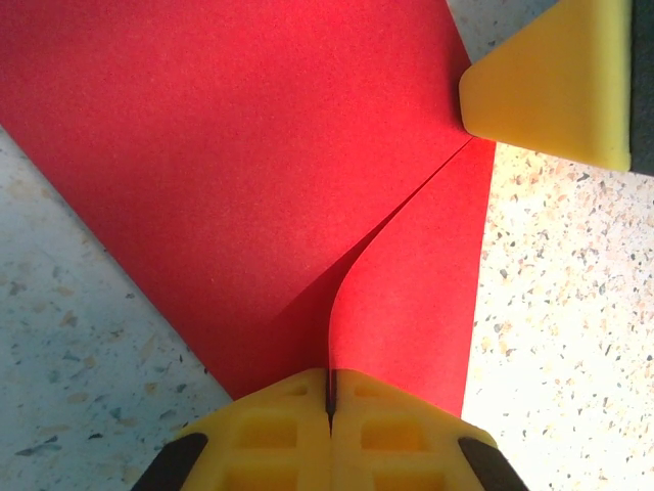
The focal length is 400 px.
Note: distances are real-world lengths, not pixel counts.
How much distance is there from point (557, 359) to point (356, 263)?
0.080 metres

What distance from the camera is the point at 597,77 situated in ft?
0.228

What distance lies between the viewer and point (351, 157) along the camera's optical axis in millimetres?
93

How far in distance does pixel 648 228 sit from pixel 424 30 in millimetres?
108

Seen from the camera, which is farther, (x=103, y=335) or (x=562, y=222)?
(x=562, y=222)

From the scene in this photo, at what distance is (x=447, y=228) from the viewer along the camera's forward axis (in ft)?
0.343

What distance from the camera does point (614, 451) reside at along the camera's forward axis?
142mm

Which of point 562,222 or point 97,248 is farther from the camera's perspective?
point 562,222

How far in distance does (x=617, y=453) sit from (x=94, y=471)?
167mm

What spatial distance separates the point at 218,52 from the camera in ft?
0.261

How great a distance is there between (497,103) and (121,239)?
85mm

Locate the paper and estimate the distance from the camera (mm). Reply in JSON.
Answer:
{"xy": [255, 174], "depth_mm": 85}

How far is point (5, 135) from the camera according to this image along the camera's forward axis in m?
0.069

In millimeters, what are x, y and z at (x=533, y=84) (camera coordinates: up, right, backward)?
(33, 42, -80)

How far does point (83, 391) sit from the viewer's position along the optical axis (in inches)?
3.02

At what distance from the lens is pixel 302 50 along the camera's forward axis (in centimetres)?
8.6

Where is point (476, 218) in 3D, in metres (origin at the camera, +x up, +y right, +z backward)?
(0.007, 0.041, -0.108)
